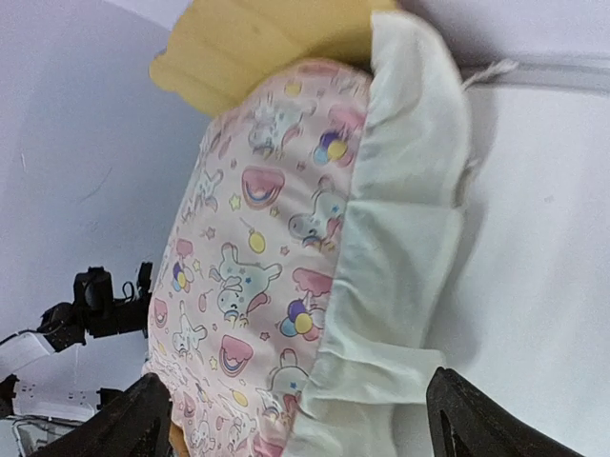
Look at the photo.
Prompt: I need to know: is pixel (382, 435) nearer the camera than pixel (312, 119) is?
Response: yes

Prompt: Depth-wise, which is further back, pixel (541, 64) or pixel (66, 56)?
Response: Pixel (66, 56), by depth.

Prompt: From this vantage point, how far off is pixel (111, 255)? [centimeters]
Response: About 64.7 centimeters.

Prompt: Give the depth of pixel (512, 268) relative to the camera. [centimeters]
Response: The camera is 20.6 centimeters from pixel (512, 268).

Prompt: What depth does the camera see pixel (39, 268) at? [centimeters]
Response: It's roughly 55.9 centimeters from the lens.

